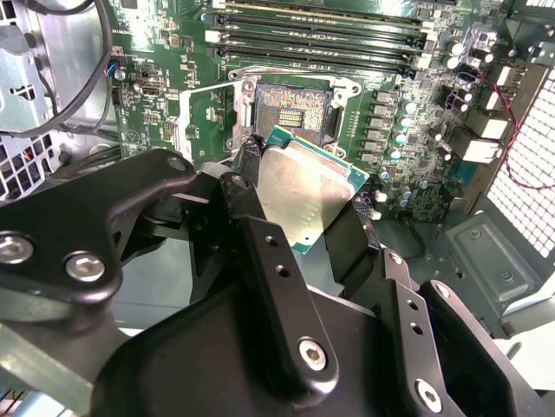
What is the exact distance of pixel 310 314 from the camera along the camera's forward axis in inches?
2.86

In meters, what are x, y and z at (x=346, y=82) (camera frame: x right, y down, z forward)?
(0.054, -0.096, 0.263)

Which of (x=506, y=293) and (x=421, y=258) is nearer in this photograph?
(x=506, y=293)

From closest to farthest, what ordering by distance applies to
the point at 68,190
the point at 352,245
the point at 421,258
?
the point at 68,190
the point at 352,245
the point at 421,258

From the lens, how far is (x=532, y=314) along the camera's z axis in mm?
203

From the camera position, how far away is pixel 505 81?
248 mm

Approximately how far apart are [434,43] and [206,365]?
26.6 centimetres

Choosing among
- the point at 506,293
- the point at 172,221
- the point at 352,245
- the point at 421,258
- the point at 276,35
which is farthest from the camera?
the point at 421,258

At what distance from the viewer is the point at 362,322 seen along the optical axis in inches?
3.46

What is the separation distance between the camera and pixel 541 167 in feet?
0.74

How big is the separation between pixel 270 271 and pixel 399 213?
0.919 feet

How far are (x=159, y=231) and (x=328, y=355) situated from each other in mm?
66

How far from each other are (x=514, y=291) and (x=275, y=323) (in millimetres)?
215

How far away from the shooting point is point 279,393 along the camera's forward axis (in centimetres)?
6.2

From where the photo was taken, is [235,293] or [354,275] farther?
[354,275]

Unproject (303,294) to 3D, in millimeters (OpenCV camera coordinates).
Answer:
(6, 20, 78)

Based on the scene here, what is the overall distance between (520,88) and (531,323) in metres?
0.16

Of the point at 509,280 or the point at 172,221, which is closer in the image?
the point at 172,221

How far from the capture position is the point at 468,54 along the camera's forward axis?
0.823 feet

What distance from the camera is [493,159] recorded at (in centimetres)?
26.8

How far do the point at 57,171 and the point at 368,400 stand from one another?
0.33 metres

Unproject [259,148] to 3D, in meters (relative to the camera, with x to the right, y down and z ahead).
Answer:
(-0.007, -0.023, 0.138)

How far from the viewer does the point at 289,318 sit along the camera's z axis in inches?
2.72
